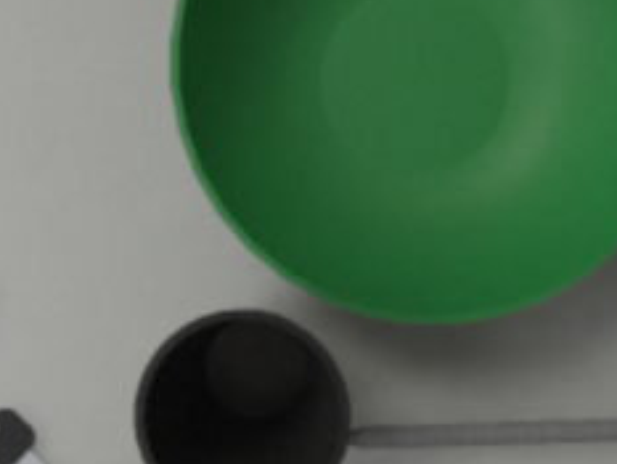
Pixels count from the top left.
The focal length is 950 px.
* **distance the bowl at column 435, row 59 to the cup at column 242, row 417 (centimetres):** 16.0
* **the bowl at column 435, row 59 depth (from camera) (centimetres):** 37.5
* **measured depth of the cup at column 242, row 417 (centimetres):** 37.6
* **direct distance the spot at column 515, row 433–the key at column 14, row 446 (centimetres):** 19.9
